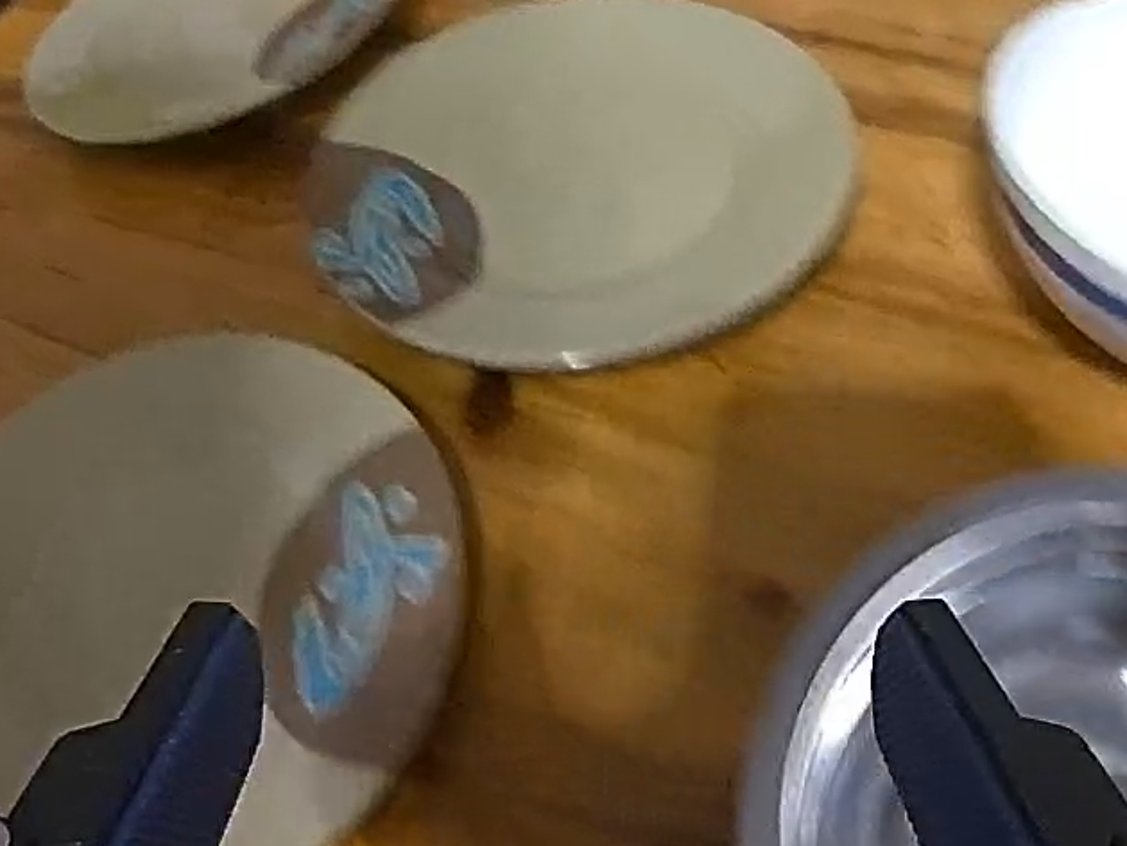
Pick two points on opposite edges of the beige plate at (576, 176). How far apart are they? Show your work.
Actual span ~ 14.8 cm
Edge pixels: (310, 227), (855, 136)
Span in pixels = sqrt((855 - 310)**2 + (227 - 136)**2) = 553 px
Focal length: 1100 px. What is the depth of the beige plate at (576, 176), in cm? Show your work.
Depth = focal length * actual span / span in pixels = 1100 * 14.8 / 553 = 29.4 cm
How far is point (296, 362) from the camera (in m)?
0.270
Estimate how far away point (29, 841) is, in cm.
7.2
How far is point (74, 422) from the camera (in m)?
0.270
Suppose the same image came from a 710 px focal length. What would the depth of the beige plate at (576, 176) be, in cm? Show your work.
Depth = focal length * actual span / span in pixels = 710 * 14.8 / 553 = 19.0 cm
